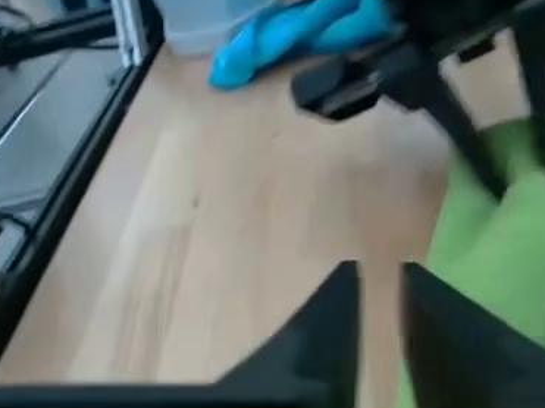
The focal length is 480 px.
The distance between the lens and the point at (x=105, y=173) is 376 mm.
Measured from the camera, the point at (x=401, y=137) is 289 mm away.
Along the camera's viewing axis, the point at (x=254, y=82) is 408 mm out.
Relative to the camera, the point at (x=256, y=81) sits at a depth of 407 mm.
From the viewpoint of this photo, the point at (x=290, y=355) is 63 mm away.
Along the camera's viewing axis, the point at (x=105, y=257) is 303 mm out.
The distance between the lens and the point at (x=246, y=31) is 423 mm.
